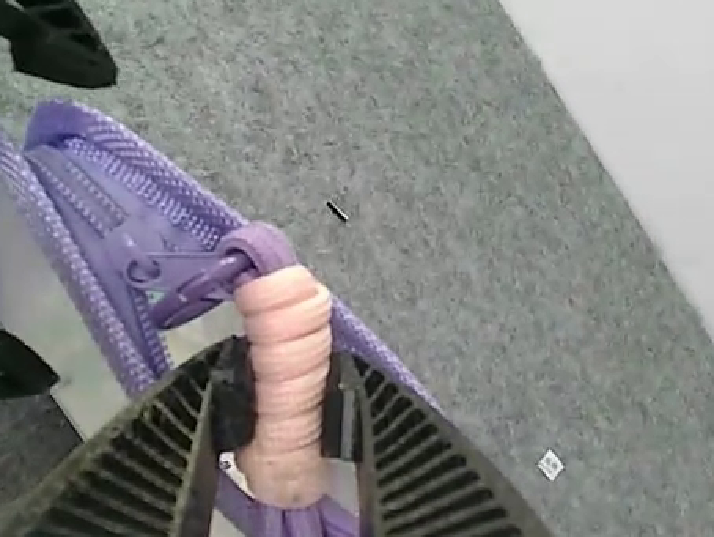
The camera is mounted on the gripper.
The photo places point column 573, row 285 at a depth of 48 cm.
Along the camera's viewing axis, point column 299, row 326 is 13 cm out.
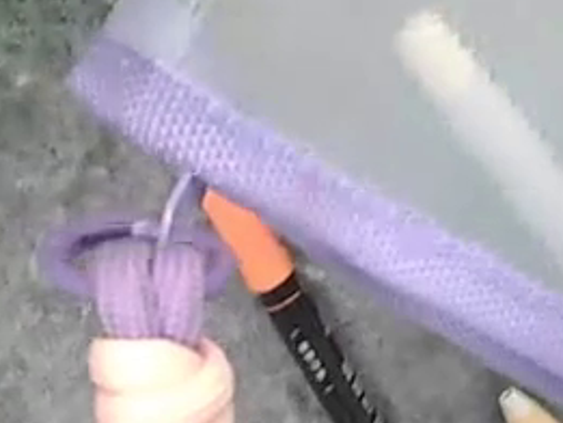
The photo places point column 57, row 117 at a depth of 21 cm.
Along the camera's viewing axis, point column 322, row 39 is 21 cm out.
